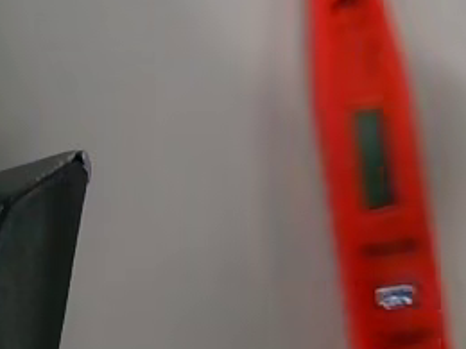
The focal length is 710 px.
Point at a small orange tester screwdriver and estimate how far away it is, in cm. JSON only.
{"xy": [370, 138], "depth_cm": 12.0}
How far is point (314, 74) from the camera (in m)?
0.126
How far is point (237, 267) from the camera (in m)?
0.128
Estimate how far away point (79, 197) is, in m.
0.100
